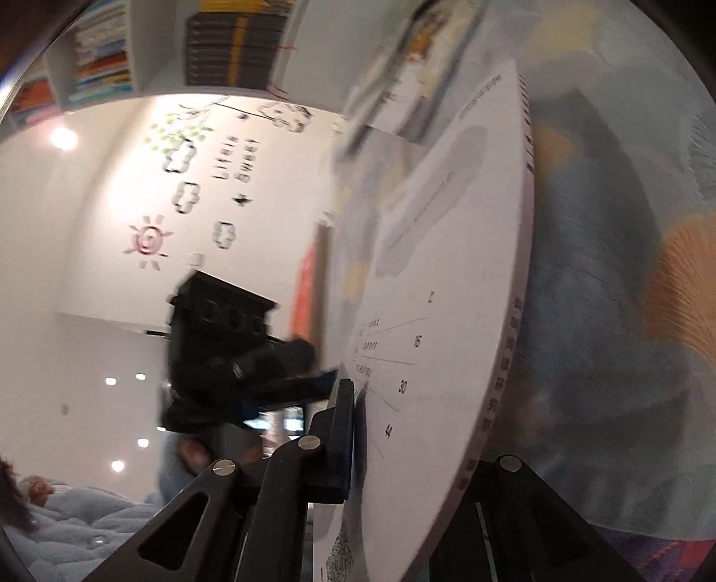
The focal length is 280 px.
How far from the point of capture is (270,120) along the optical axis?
66.62 inches

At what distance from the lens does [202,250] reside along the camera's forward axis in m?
1.42

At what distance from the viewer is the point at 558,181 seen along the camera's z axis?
0.09 m

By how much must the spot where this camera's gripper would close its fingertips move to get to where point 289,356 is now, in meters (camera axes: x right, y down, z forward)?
(-0.039, -0.015, 0.013)

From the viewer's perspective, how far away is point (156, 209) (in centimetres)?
131.6

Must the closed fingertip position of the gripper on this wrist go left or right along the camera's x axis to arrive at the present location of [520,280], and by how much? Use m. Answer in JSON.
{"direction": "right", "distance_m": 0.044}

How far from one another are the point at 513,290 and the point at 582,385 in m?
0.05

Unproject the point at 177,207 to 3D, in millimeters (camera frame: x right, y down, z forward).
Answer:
(-1171, -686, 1374)

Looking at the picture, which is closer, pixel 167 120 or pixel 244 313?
pixel 244 313

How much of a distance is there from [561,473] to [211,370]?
0.19 m

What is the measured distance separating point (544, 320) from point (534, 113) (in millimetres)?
107

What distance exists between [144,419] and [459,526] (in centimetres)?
244.1

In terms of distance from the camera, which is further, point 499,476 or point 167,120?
point 167,120

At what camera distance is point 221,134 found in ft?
5.01

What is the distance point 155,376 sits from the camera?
1.67m

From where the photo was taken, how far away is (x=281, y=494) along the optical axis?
0.209ft

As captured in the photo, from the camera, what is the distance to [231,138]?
5.105 feet

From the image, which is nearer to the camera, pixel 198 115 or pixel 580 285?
pixel 580 285

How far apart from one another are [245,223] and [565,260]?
1.74m

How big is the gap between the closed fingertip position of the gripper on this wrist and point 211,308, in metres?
0.15

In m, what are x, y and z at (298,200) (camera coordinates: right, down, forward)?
(-0.413, -0.755, 1.673)

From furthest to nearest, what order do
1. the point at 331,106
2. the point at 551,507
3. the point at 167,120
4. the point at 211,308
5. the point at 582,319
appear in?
1. the point at 167,120
2. the point at 331,106
3. the point at 211,308
4. the point at 582,319
5. the point at 551,507

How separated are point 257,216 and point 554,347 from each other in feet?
5.79

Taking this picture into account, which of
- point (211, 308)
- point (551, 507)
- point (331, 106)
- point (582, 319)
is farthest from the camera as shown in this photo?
point (331, 106)

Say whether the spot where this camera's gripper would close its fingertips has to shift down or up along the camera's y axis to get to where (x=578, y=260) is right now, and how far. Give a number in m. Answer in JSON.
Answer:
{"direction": "up", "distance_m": 0.057}

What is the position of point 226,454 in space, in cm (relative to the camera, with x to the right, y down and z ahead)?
(-10.2, 10.5, 17.2)

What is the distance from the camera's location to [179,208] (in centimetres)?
137.8
